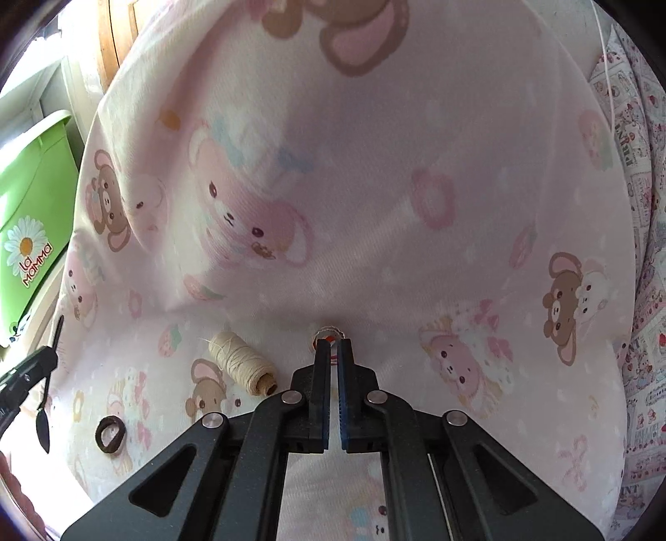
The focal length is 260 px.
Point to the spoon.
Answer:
(44, 420)

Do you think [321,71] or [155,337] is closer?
[321,71]

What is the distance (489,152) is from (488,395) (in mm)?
138

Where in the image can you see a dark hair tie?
[109, 434]

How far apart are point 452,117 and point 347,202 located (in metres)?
0.054

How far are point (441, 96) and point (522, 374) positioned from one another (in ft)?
0.556

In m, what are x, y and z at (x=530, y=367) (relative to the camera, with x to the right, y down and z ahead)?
(0.139, 0.061, 0.131)

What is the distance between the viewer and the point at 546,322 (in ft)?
0.458

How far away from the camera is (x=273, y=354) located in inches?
6.52

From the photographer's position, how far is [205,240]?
0.406 ft

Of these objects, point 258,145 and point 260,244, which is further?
point 260,244

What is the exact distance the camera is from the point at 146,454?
0.114m

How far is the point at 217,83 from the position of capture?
0.217ft

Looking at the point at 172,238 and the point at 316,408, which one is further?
the point at 172,238

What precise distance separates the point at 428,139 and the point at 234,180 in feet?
0.251

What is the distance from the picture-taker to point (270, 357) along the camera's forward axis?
0.540ft

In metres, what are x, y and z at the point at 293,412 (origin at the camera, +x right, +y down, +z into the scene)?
(-0.013, 0.042, 0.073)

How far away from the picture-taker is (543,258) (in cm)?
11.5

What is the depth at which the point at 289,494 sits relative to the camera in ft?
0.342
